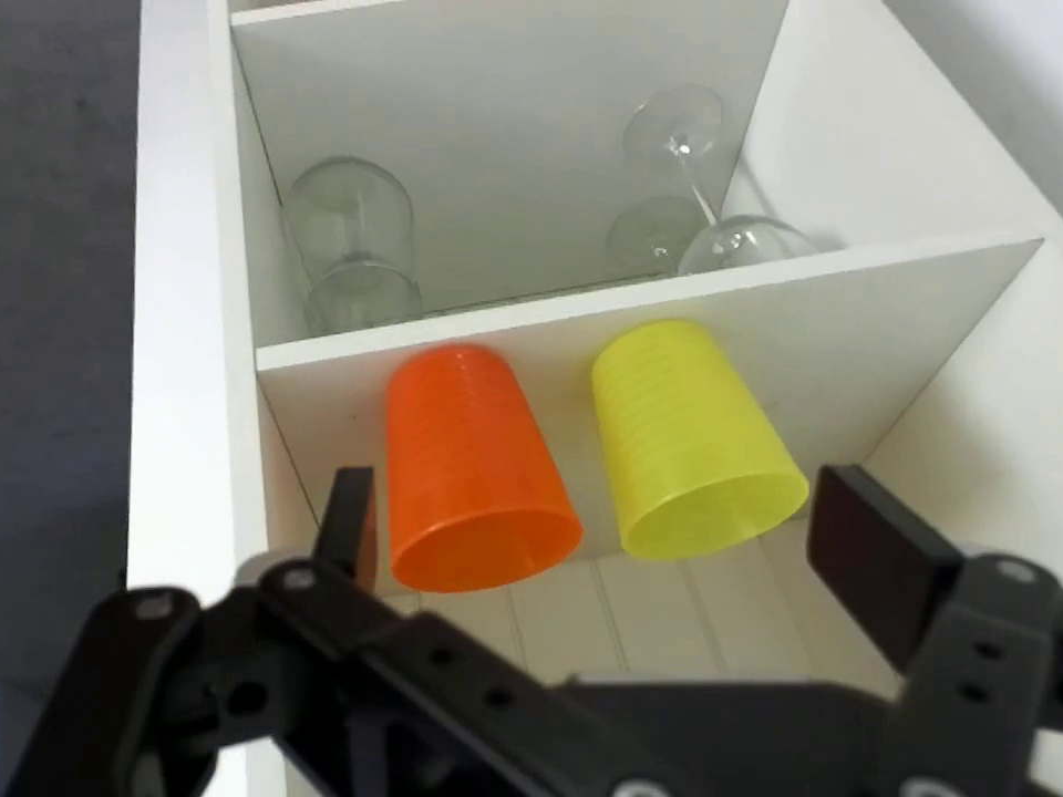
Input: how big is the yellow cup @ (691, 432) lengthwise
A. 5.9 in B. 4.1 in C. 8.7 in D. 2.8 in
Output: B. 4.1 in
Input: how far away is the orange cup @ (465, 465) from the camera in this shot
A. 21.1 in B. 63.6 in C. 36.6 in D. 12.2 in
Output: D. 12.2 in
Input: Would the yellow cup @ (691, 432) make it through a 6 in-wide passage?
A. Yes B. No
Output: A. Yes
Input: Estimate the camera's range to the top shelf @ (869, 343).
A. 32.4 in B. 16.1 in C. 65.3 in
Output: B. 16.1 in
